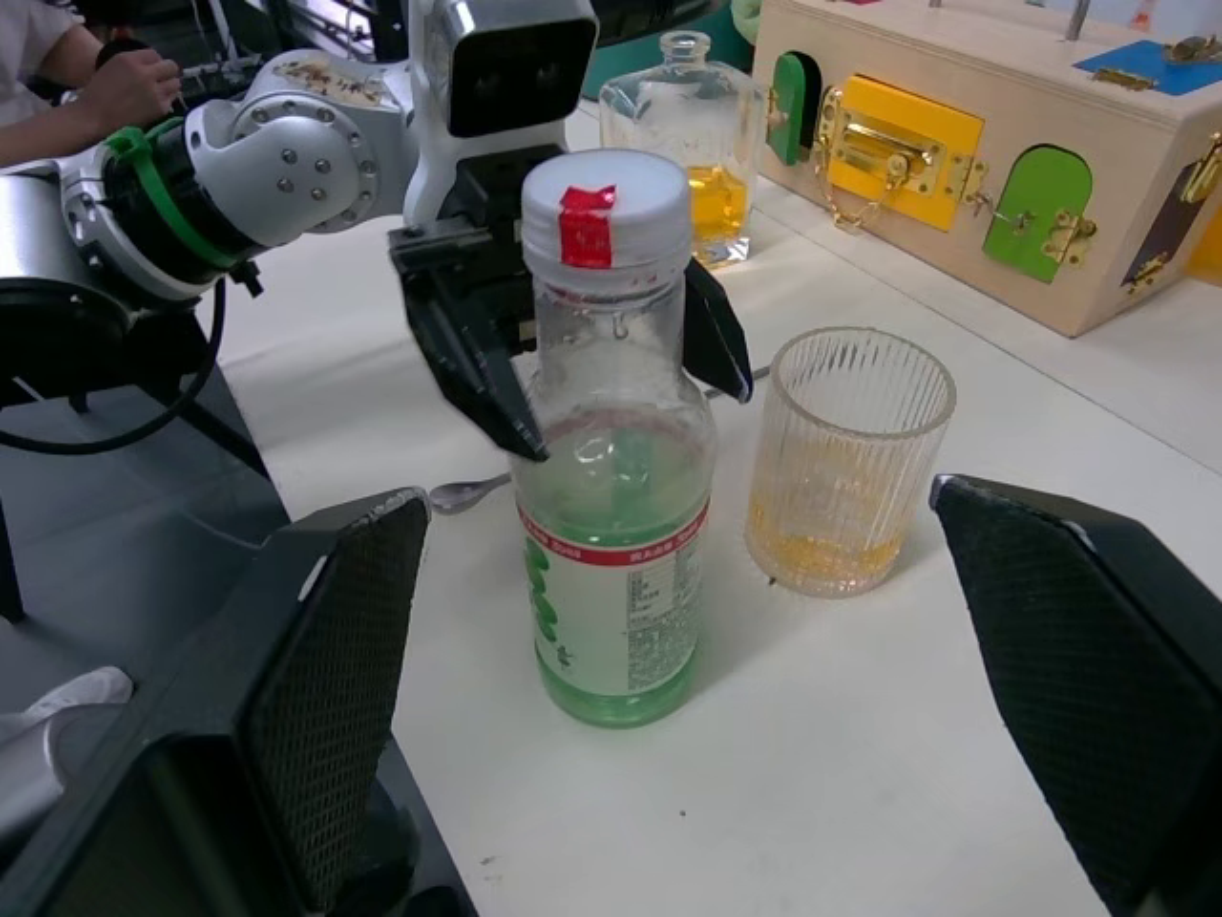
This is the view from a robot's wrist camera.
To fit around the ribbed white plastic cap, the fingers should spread 3.7 cm.
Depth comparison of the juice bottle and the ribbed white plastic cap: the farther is the juice bottle.
